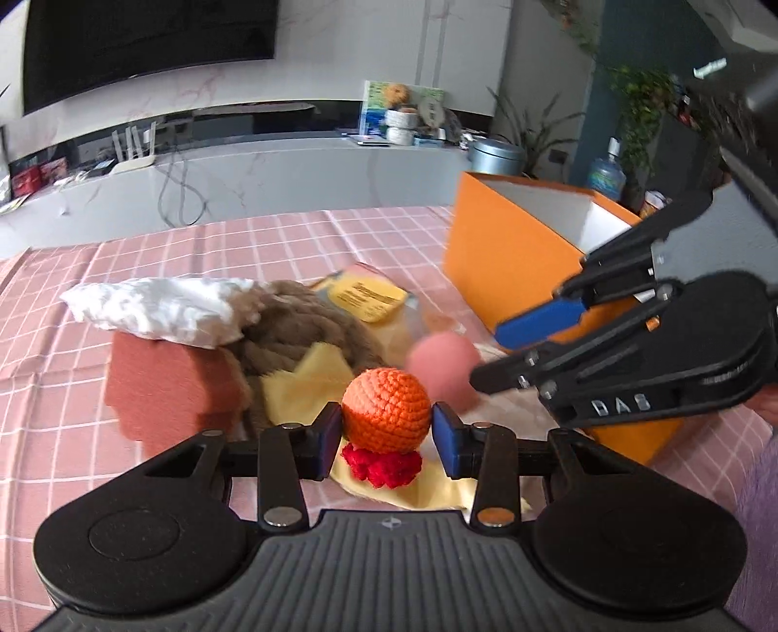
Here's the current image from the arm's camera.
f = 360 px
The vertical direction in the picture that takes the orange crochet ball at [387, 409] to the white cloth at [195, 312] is up.
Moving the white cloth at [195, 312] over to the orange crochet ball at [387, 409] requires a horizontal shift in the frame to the right.
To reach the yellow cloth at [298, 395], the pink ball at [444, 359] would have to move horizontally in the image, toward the left.
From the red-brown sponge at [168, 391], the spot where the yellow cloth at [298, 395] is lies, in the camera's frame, 0.058 m to the right, 0.005 m down and 0.035 m forward.
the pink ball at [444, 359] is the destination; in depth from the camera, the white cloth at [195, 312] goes farther
